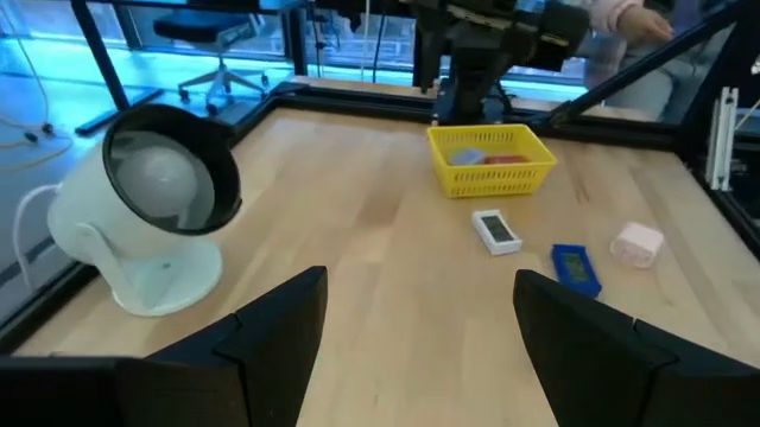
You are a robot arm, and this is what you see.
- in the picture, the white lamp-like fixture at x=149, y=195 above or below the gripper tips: above
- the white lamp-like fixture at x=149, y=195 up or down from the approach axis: down
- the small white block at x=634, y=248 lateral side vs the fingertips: right
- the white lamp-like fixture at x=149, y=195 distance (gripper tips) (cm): 26.8
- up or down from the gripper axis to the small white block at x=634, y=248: down
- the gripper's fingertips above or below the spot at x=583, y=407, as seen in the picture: above
